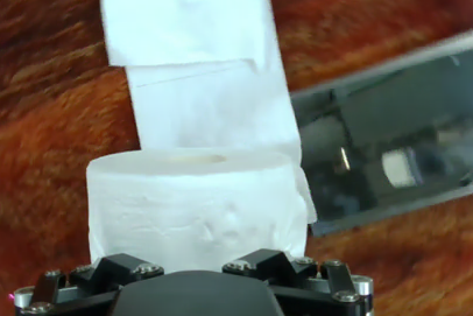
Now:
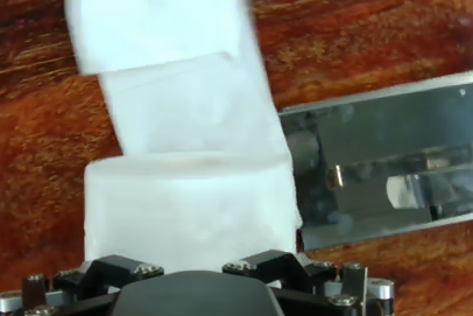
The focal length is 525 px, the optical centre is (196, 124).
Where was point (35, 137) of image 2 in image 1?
[40, 152]
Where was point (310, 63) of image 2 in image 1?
[299, 49]
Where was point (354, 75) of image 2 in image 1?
[344, 55]
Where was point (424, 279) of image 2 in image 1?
[437, 255]
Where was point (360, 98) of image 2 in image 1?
[352, 78]
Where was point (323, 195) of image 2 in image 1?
[327, 179]
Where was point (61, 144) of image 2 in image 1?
[65, 156]
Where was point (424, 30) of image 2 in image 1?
[408, 2]
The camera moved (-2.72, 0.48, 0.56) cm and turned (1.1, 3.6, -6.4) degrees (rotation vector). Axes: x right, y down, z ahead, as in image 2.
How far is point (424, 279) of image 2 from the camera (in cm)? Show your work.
Match in image 1: (437, 255)
Lens distortion: small
With the camera's turn undone = (437, 255) rotated by (-1.1, -3.6, 6.4) degrees = (383, 286)
Shift in x = 383 - 424 = -41 px
Pixels from centre = 383 - 196 = 187 px
Depth = (focal length * move right - pixels from centre * move ahead) / shift = (525 * (-2.72) - 187 * 0.56) / (-41) = (-1428 - 104.72) / (-41) = -1532.72 / (-41) = 37.4 cm
